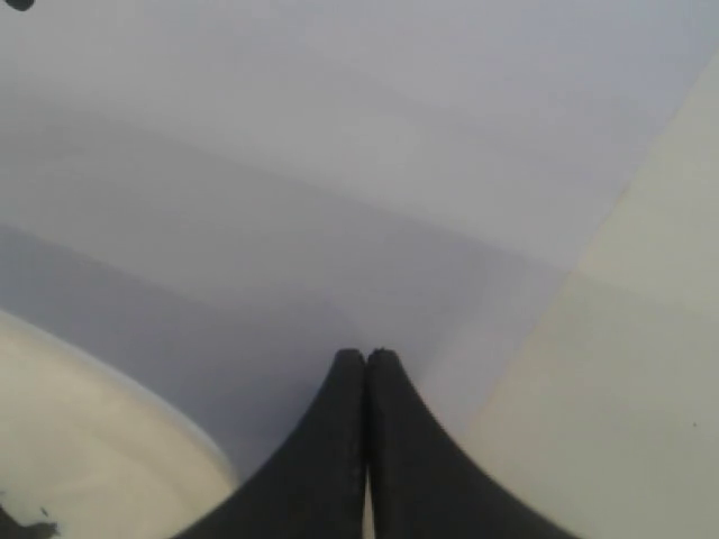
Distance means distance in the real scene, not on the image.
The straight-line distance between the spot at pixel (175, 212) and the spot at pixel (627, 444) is 0.125 metres.
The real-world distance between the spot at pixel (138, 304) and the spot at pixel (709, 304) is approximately 0.146 metres.
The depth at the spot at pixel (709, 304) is 0.150 metres.
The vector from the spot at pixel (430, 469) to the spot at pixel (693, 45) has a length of 0.153 metres.
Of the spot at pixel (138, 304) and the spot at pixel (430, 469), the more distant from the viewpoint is the spot at pixel (138, 304).
